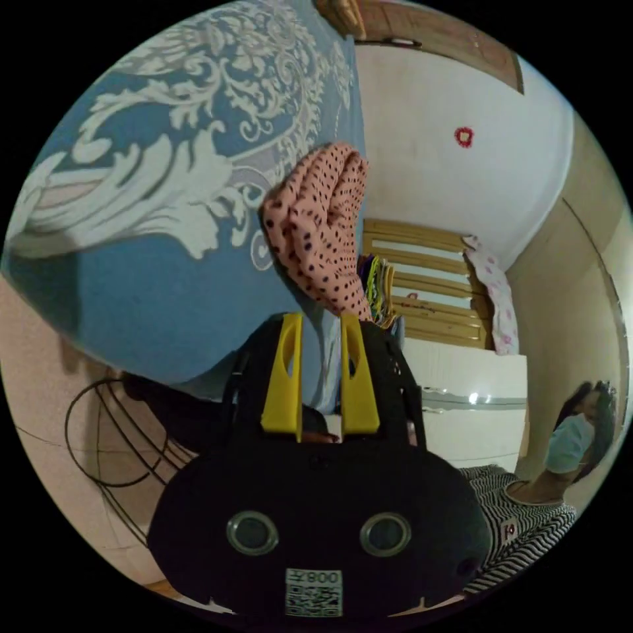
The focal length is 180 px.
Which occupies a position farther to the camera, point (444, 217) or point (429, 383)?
point (444, 217)

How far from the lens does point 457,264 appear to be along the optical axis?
216.7cm

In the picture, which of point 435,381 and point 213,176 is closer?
point 213,176

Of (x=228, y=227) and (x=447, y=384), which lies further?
(x=447, y=384)

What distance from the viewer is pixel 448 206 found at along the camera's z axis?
2006mm

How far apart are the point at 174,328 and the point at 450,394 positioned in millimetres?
2095

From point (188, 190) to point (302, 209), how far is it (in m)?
0.111

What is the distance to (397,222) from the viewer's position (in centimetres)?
260.1

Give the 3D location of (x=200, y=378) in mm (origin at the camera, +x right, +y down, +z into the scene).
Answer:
(-82, 38, 108)

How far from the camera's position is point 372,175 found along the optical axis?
2039 mm

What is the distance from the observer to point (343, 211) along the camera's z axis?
0.271 m

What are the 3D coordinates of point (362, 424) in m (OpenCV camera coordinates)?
(0.016, 0.039, 0.064)

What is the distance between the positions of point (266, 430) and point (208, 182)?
131mm

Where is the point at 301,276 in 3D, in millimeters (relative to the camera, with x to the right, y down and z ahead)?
(-21, -50, 198)

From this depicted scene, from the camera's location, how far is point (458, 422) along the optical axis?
4.481ft

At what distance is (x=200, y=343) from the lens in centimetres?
9.9

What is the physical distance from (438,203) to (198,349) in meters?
3.171

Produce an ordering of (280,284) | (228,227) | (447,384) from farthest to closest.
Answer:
(447,384)
(280,284)
(228,227)

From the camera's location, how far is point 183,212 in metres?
0.068

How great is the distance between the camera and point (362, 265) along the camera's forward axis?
1053 millimetres

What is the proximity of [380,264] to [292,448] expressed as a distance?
116.1 cm

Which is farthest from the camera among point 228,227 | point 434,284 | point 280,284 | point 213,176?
point 434,284

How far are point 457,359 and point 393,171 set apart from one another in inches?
97.13
